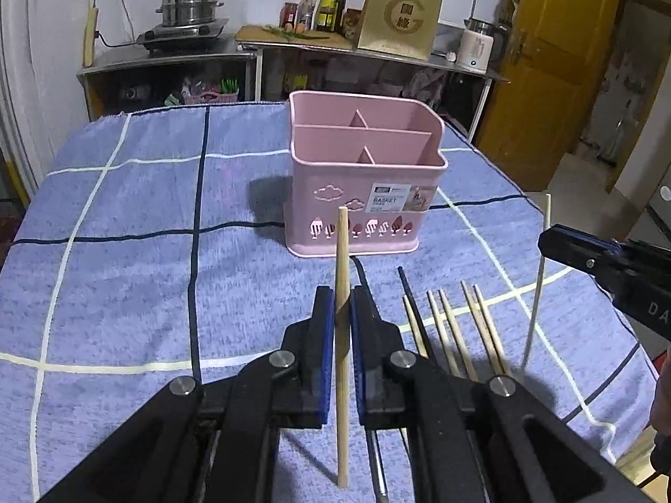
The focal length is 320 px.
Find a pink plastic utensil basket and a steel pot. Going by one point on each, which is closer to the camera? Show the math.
Pink plastic utensil basket: pixel (363, 154), depth ≈ 30.9 cm
Steel pot: pixel (189, 2), depth ≈ 95.3 cm
Compare the depths: 30.9 < 95.3
Closer to the camera: pink plastic utensil basket
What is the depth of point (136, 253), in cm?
28.3
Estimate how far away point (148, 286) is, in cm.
25.8
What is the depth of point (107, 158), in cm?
39.8
